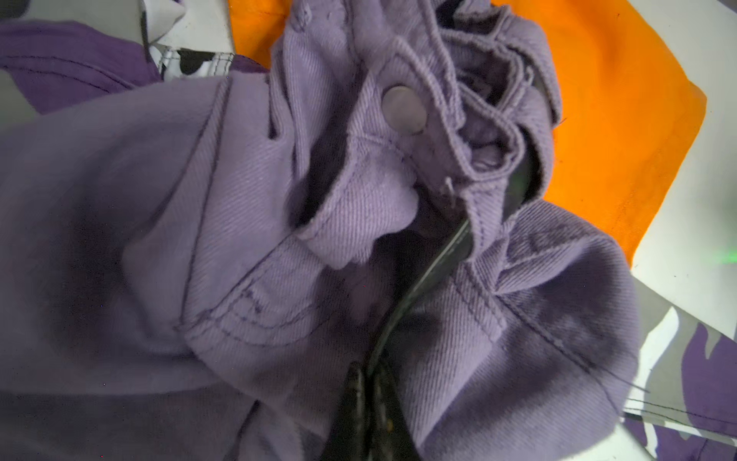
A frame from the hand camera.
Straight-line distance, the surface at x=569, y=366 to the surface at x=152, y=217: 0.160 m.
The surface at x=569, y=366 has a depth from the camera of 0.099 m.
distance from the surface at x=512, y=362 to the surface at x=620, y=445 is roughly 0.186 m
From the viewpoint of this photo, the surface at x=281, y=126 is 0.096 m away.
